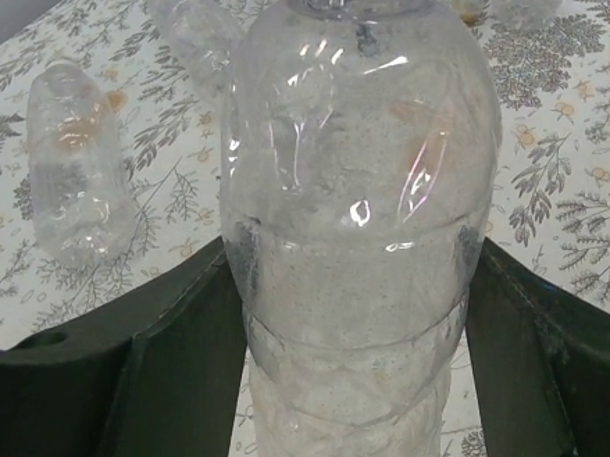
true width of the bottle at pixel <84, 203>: 7 cm
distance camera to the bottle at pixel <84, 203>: 42 cm
